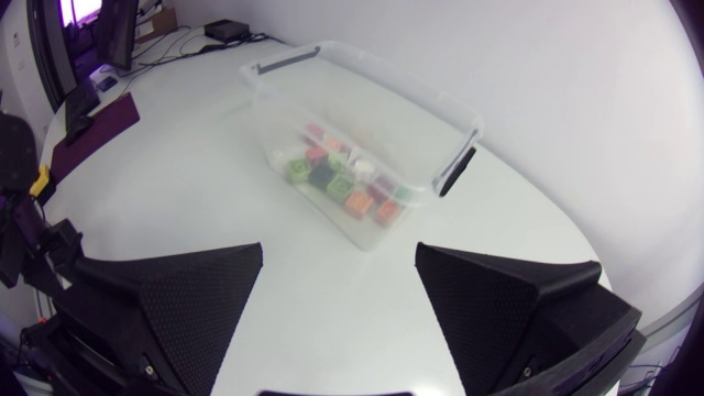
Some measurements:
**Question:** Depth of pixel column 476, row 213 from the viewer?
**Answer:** Looking through the camera, pixel column 476, row 213 is about 402 mm away.

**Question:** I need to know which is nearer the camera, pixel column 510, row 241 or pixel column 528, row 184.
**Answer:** Looking at pixel column 510, row 241 and pixel column 528, row 184, the camera sits closer to pixel column 510, row 241.

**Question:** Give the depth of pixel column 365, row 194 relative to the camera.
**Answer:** The distance between the camera and pixel column 365, row 194 comes out to 247 mm.

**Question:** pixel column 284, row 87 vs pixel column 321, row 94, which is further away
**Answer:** Of pixel column 284, row 87 and pixel column 321, row 94, the more distant from the viewpoint is pixel column 321, row 94.

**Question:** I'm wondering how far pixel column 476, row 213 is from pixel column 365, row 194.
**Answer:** In the real scene, pixel column 365, row 194 and pixel column 476, row 213 are separated by 272 mm, point to point.

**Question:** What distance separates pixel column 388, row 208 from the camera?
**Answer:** Pixel column 388, row 208 sits 234 mm from the camera.

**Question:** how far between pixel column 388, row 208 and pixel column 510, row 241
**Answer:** Measured in 3D, the distance from pixel column 388, row 208 to pixel column 510, row 241 is 306 mm.

